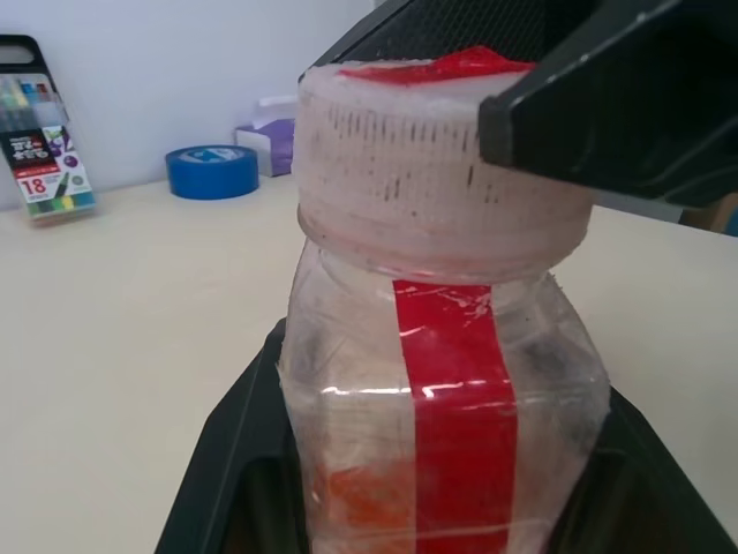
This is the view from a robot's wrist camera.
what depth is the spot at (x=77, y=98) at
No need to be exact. 54 centimetres
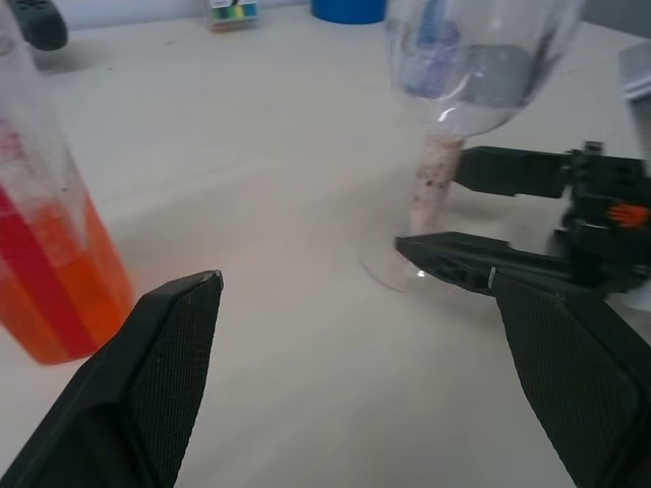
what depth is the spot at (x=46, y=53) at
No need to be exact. 45 centimetres
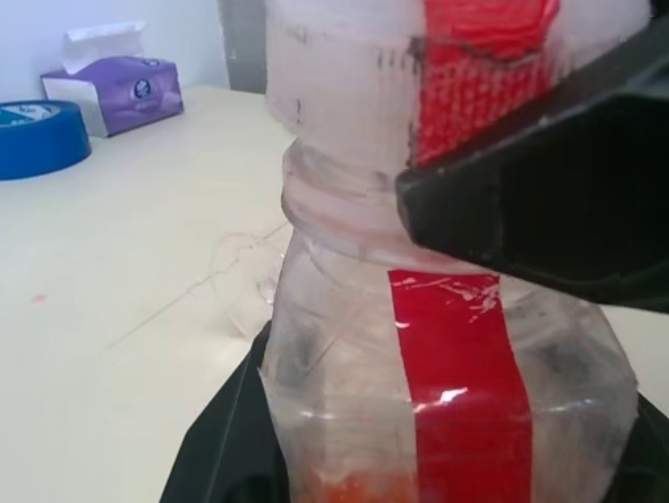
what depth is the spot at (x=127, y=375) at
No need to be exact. 26 centimetres
